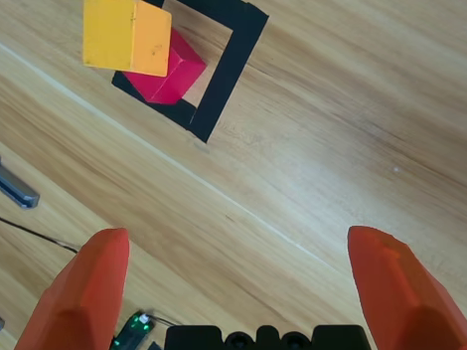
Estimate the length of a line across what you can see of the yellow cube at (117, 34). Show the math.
Real span ≈ 5.3 cm
Opposite edges: (83, 31), (169, 39)
Apparent span = √((169 - 83)² + (39 - 31)²) = 86 px
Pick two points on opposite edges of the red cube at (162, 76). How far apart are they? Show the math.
Real span ≈ 5.0 cm
Opposite edges: (142, 95), (192, 49)
Apparent span = √((192 - 142)² + (95 - 49)²) = 68 px
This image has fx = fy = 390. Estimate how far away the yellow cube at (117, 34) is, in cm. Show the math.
Distance from the camera = focal length × real span / apparent span = 390 × 5.3 / 86 = 24.0 cm
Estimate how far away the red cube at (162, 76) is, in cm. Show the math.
Distance from the camera = focal length × real span / apparent span = 390 × 5.0 / 68 = 28.7 cm
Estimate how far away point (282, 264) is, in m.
0.312
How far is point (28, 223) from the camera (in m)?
0.416
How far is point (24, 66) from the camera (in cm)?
36.6
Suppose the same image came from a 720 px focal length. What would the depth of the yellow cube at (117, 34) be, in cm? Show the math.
Distance from the camera = focal length × real span / apparent span = 720 × 5.3 / 86 = 44.4 cm
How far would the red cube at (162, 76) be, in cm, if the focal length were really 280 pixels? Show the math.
Distance from the camera = focal length × real span / apparent span = 280 × 5.0 / 68 = 20.6 cm
